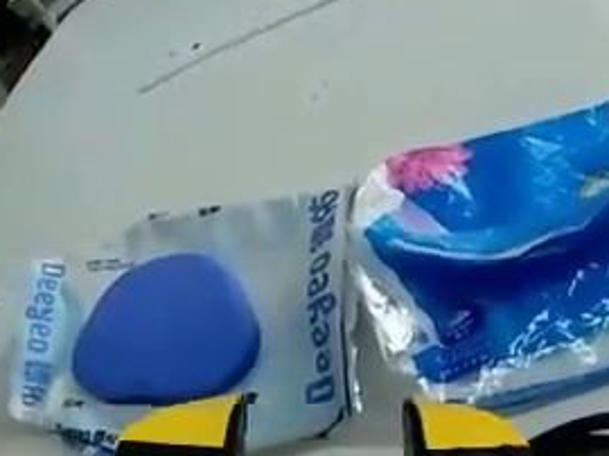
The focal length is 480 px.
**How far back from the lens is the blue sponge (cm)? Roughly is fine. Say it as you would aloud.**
twenty centimetres

